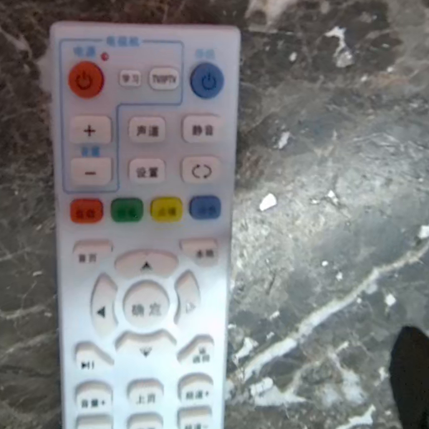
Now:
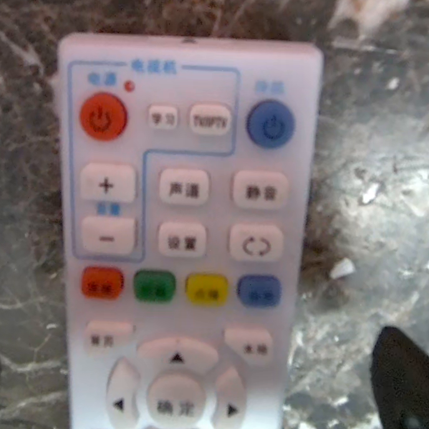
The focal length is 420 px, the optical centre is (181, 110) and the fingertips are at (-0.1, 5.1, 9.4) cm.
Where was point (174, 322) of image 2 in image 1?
[143, 237]
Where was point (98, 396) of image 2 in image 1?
[84, 306]
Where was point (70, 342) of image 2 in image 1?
[60, 264]
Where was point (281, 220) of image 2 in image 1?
[218, 150]
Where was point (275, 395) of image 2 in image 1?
[223, 296]
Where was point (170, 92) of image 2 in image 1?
[135, 59]
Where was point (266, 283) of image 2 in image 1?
[210, 200]
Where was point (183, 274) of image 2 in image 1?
[148, 199]
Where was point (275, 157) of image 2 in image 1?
[212, 104]
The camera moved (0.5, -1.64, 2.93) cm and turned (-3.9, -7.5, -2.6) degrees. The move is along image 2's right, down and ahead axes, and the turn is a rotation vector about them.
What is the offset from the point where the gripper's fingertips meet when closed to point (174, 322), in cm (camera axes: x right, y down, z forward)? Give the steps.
In image 1: (143, 237)
Lens distortion: small
With the camera's turn undone = (143, 237) rotated by (3.9, 7.5, 2.6) degrees = (193, 205)
Parallax in y = 205 - 322 = -117 px
Pixels from centre = 205 - 110 = 95 px
Depth = (focal length · move down - pixels from centre · move ahead) / parallax = (420 · (-1.64) - 95 · 2.93) / (-117) = (-688.8 - 278.35) / (-117) = -967.15 / (-117) = 8.3 cm
Right of the camera ≈ -0.1 cm
Down from the camera ≈ 3.9 cm
From the fingertips = (right, down, depth) - fingertips = (-0.1, 3.9, 8.3) - (-0.1, 5.1, 9.4) = (0.0, -1.2, -1.1) cm
Between the fingers? maybe
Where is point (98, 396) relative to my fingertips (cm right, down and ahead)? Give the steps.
In image 1: (84, 306)
Lens distortion: small
With the camera's turn undone = (84, 306) rotated by (3.9, 7.5, 2.6) degrees = (135, 265)
Parallax in y = 265 - 396 = -131 px
Pixels from centre = 265 - 110 = 155 px
Depth = (focal length · move down - pixels from centre · move ahead) / parallax = (420 · (-1.64) - 155 · 2.93) / (-131) = (-688.8 - 454.15) / (-131) = -1142.95 / (-131) = 8.7 cm
Right of the camera ≈ -1.7 cm
Down from the camera ≈ 5.5 cm
From the fingertips = (right, down, depth) - fingertips = (-1.7, 5.5, 8.7) - (-0.1, 5.1, 9.4) = (-1.6, 0.4, -0.7) cm
Between the fingers? yes
